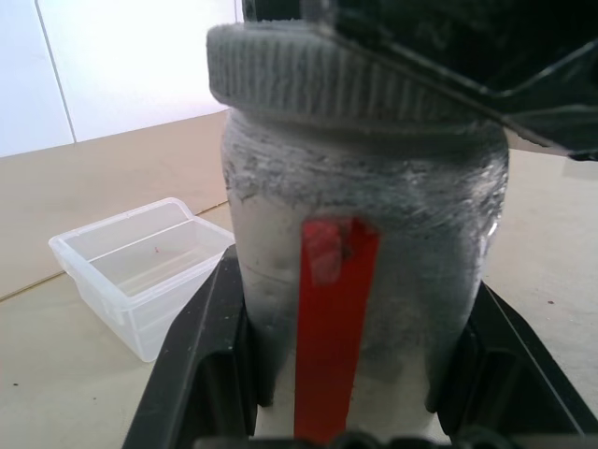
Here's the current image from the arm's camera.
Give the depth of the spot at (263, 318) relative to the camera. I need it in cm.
6.2 cm.
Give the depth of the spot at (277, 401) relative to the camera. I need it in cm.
6.9 cm.
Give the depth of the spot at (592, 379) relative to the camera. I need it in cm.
18.2 cm.
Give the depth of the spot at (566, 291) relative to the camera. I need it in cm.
24.6 cm.
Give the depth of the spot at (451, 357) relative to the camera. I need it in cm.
6.6 cm.
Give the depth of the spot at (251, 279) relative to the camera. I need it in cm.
6.1 cm.
